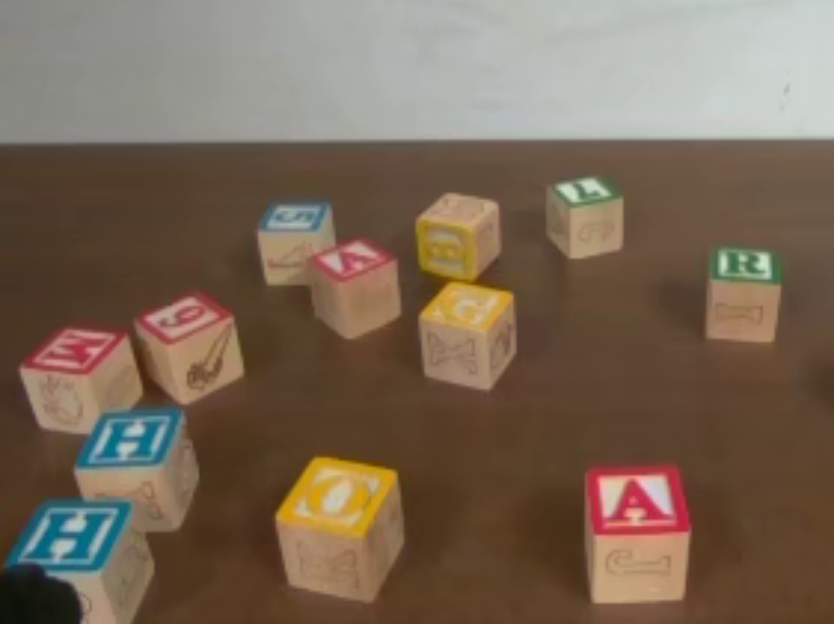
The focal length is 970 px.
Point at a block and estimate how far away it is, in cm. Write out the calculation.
Location: (633, 494)
Edges: (638, 468), (638, 601)
Size in the image = 601 − 468 = 133 px
Physical size ≈ 4.1 cm
Distance = focal length × physical size / size in the image = 970 × 4.1 / 133 = 29.9 cm
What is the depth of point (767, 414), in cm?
38.6
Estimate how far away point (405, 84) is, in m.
0.603
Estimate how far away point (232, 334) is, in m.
0.401
